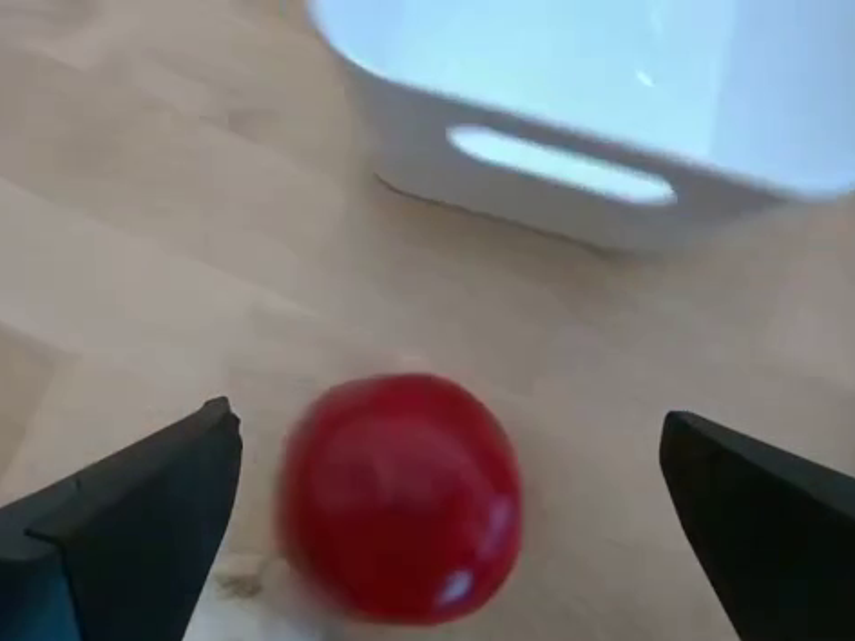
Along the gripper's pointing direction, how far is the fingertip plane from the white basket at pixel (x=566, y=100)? 0.134 m
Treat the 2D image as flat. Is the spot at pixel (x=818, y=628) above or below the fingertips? below
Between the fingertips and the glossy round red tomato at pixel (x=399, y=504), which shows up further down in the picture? the glossy round red tomato at pixel (x=399, y=504)
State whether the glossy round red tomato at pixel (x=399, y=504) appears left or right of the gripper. left
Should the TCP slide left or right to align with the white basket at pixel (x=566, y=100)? right
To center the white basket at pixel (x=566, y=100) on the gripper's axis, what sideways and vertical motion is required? right by 0.048 m / up by 0.059 m
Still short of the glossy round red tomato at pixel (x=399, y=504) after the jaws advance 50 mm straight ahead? no
